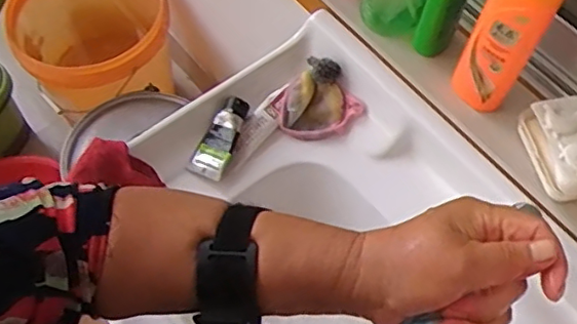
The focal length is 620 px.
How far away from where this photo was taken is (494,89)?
72.3 cm

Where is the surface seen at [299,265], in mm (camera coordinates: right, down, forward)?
(6, 60, 360)

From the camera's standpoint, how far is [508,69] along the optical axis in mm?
691

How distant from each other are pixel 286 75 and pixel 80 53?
2.724 ft

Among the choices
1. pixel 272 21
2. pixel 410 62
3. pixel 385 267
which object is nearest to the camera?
pixel 385 267

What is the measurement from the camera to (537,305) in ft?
2.436

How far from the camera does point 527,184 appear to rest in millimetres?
729

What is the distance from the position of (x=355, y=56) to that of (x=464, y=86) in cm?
16.0

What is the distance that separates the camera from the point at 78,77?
4.098 feet

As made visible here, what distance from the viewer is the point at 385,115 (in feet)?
2.720

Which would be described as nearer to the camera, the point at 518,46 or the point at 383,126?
the point at 518,46

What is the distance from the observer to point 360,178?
2.712ft

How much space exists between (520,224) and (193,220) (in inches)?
7.65

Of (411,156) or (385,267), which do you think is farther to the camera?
(411,156)

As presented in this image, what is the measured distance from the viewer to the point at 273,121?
2.735 feet

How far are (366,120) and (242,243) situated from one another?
49.5 cm

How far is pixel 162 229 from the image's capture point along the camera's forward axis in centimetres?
36.7

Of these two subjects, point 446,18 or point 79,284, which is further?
point 446,18

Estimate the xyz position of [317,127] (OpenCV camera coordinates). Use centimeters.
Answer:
(4.0, -4.7, 84.1)

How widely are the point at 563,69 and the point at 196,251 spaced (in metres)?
0.627

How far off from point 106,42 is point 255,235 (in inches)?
49.45

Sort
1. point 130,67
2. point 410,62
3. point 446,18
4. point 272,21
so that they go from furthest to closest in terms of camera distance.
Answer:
point 272,21 → point 130,67 → point 410,62 → point 446,18

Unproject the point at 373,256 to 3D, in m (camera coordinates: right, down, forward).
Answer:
(0.050, 0.056, 0.361)
